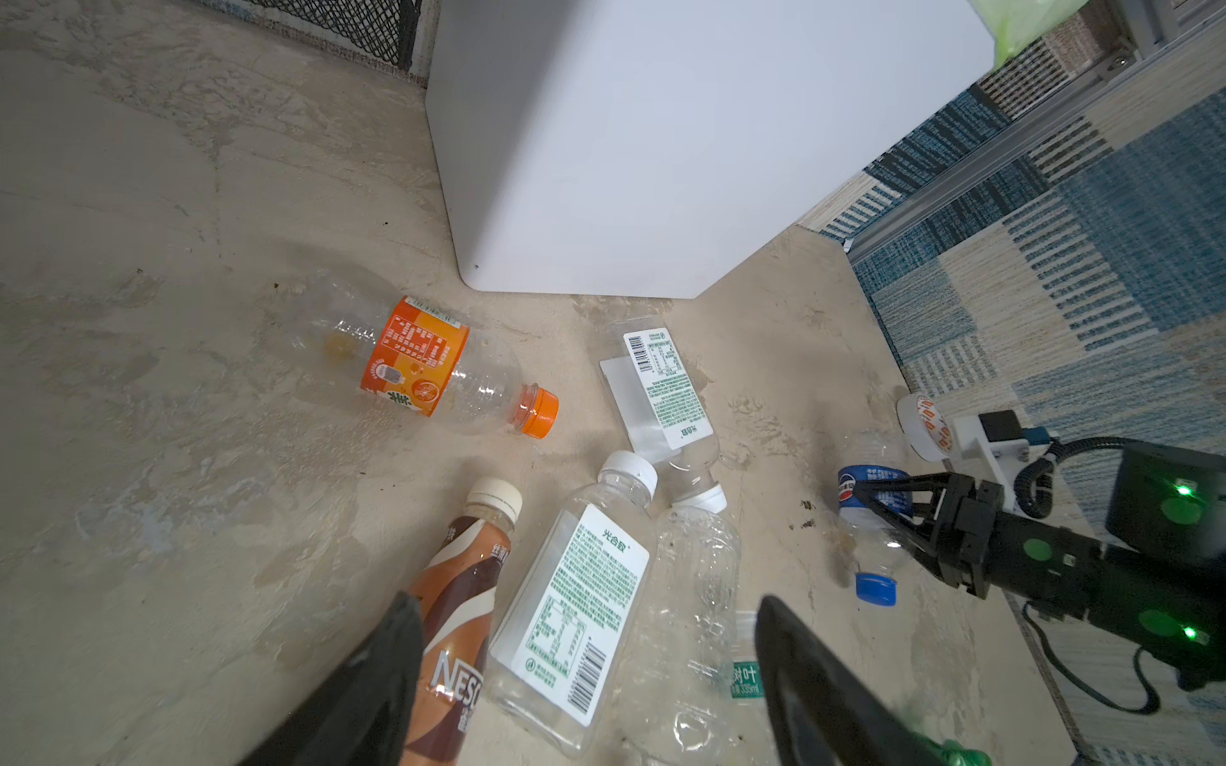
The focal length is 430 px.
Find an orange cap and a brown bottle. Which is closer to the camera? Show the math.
Orange cap: pixel (543, 416), depth ≈ 27.4 cm
Brown bottle: pixel (453, 588), depth ≈ 20.8 cm
Depths: 20.8 < 27.4
Closer: brown bottle
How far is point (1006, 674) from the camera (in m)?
0.495
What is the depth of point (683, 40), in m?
0.193
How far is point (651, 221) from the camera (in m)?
0.315
